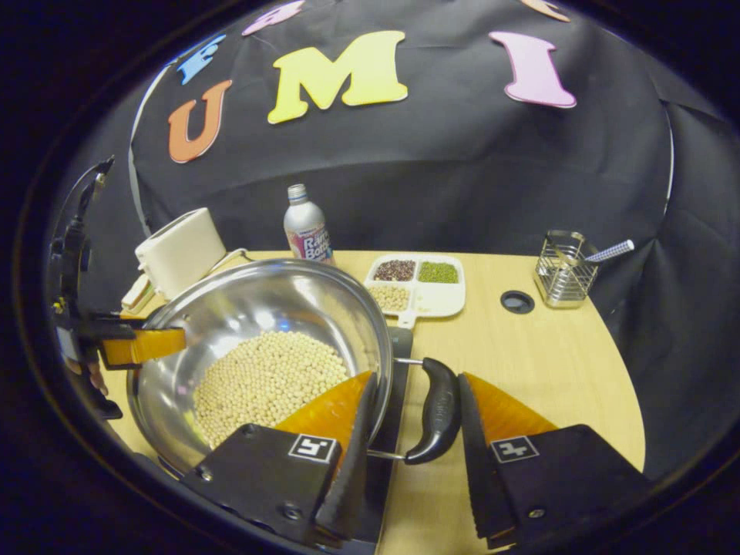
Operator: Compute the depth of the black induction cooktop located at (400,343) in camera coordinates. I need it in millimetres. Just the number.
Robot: 247
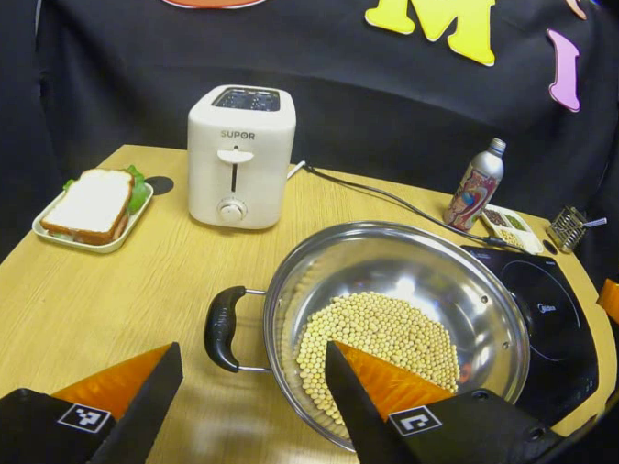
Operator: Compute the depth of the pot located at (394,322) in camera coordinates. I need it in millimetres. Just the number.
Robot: 292
